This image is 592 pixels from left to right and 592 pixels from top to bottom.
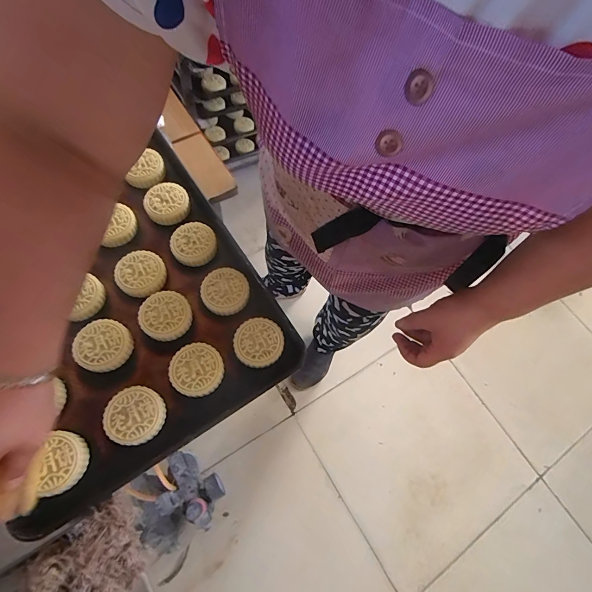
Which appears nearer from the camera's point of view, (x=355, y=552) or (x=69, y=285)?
(x=69, y=285)

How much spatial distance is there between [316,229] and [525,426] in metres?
1.190

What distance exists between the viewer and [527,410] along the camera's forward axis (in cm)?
122.6

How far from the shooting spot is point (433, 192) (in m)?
0.235

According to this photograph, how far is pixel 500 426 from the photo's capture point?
1.188 metres

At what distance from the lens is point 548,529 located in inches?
42.20

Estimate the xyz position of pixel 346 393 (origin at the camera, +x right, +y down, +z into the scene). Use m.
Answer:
(0.173, 0.335, 1.184)

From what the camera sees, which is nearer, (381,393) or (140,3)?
(140,3)

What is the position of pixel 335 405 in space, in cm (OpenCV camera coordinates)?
(13.2, 37.1, 116.5)

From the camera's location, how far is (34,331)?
0.280m

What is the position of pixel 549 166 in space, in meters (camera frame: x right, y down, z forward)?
(0.146, -0.074, 0.198)

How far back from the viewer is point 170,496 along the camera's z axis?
0.682 metres

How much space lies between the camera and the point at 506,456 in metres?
1.144

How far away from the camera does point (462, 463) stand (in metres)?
1.123

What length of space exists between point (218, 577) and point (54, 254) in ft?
3.454

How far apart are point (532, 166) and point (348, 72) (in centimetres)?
12.0

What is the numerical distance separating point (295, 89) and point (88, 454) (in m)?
0.473

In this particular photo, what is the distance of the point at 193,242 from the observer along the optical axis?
0.547 m

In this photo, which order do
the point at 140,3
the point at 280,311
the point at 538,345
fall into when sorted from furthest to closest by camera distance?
the point at 538,345
the point at 280,311
the point at 140,3

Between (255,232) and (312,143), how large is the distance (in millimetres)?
1227

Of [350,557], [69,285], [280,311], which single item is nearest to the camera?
[69,285]

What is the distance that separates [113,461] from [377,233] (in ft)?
1.423
